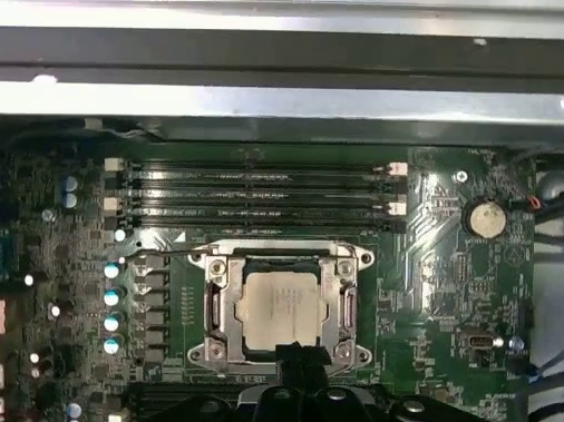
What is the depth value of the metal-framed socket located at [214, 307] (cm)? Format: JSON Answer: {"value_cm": 24.5}
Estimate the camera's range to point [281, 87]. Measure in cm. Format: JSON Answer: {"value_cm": 9.6}
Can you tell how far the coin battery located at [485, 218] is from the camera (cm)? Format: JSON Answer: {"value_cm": 24.7}
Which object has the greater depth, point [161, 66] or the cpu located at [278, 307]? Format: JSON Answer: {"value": "cpu located at [278, 307]"}
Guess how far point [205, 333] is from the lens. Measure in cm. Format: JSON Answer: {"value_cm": 24.6}
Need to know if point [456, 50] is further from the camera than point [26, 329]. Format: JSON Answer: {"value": false}
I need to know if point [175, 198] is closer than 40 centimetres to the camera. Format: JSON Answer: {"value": true}
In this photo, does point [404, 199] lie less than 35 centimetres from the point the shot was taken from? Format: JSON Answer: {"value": true}
